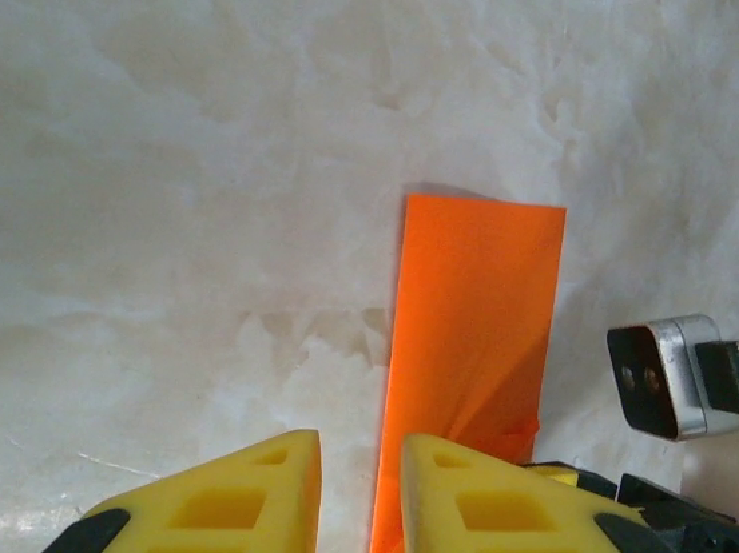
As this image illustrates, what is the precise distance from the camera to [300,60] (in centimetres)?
14.3

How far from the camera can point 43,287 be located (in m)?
0.115

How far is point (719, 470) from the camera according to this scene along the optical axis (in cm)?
17.9

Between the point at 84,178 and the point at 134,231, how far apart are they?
1.6cm

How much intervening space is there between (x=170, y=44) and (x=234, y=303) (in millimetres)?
67

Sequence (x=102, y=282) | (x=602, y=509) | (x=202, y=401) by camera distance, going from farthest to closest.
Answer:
(x=202, y=401), (x=102, y=282), (x=602, y=509)

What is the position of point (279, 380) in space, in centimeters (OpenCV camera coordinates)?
(-2.7, 3.1, 15.7)

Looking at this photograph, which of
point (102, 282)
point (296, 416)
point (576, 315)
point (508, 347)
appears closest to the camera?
point (102, 282)

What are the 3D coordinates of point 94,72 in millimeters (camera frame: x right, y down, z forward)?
(-61, -45, 113)

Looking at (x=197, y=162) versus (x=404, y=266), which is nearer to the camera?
(x=197, y=162)

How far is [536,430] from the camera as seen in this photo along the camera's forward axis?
25.2cm

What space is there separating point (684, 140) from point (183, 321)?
0.951 ft

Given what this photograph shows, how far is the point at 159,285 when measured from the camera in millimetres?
131

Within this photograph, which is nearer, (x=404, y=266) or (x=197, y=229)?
(x=197, y=229)

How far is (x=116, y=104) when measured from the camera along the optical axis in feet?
0.384

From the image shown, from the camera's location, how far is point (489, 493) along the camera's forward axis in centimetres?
7.1

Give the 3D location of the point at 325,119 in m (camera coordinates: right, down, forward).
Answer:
(-0.013, -0.045, 0.151)

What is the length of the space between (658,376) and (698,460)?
3.3 cm

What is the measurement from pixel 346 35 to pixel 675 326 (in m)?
0.145

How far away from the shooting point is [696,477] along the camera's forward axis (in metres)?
0.187

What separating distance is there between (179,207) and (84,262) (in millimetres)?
25

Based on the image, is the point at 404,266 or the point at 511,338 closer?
the point at 404,266

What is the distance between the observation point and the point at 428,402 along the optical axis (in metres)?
0.200
